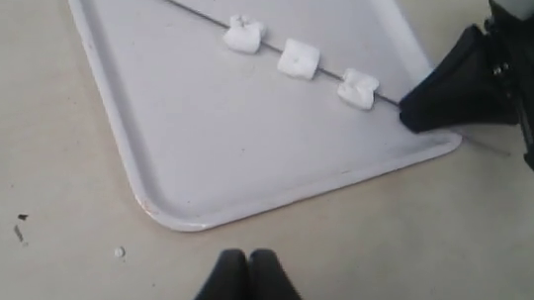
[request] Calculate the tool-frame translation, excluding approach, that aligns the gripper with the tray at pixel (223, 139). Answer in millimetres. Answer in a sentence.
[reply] It's 15 mm left and 26 mm down in the gripper's frame.
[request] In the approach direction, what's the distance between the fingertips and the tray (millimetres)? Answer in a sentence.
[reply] The remaining forward travel before the fingers are even with the tray is 188 mm.
